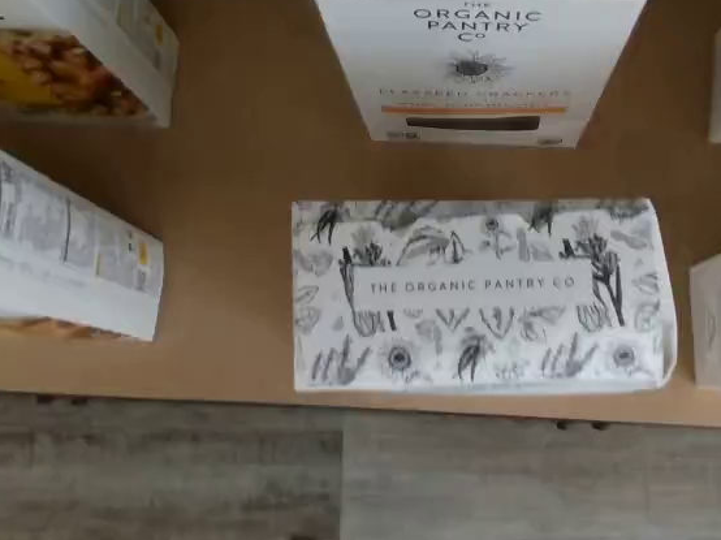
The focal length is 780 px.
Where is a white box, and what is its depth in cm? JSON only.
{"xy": [479, 34], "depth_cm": 31.3}
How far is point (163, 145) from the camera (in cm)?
47.1
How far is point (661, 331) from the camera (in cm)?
24.7
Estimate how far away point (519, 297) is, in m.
0.252
